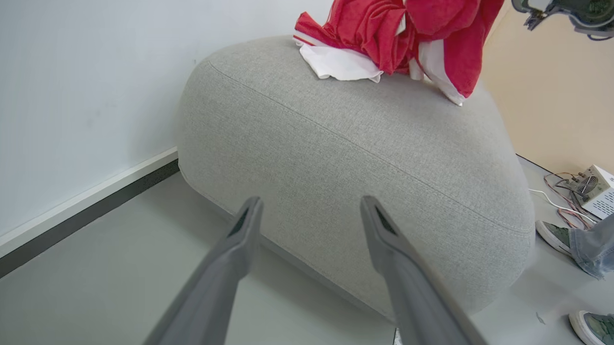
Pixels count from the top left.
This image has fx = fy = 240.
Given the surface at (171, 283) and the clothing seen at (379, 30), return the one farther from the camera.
surface at (171, 283)
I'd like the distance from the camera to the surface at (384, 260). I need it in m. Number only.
0.080
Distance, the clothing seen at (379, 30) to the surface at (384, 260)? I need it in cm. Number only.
36.1
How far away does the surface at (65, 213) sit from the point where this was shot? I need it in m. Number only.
0.385
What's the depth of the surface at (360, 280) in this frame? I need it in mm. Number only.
353
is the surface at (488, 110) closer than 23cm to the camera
No
